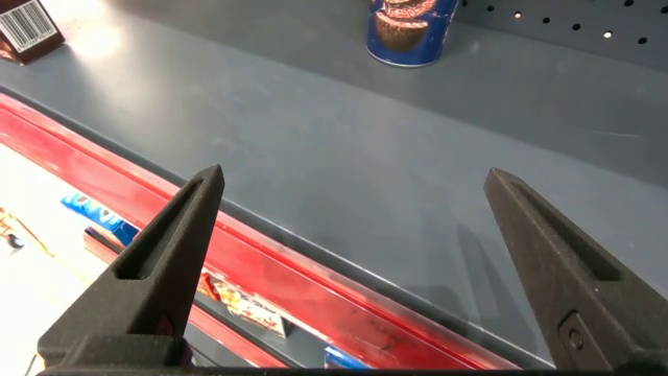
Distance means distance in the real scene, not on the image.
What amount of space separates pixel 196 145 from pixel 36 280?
1.38 m

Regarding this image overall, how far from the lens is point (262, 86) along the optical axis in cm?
31.8

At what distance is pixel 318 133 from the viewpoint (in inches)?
10.93

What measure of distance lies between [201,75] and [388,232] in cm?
23.8

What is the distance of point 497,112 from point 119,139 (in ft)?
1.05

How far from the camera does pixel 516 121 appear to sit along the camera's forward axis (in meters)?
0.29

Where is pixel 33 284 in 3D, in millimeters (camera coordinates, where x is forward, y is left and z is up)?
(1194, 1055, -344)

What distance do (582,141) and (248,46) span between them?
0.33 m

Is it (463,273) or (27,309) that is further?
(27,309)

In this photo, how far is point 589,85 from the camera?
12.90 inches

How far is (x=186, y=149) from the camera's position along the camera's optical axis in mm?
264

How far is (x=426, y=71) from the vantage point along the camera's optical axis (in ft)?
1.11

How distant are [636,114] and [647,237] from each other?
0.14 m

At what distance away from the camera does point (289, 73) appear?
332 millimetres

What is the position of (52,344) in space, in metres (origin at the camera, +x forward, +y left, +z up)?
(0.063, 0.052, -0.029)

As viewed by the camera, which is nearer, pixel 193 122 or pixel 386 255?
pixel 386 255

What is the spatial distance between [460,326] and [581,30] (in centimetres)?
38.0

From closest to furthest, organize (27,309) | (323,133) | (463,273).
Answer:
(463,273) < (323,133) < (27,309)

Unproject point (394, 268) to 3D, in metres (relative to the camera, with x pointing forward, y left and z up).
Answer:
(0.203, -0.036, -0.049)

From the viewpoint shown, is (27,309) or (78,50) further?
(27,309)

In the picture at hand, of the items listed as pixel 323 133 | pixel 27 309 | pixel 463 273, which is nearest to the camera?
pixel 463 273

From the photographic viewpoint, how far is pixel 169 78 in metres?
0.32

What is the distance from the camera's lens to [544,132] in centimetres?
28.4
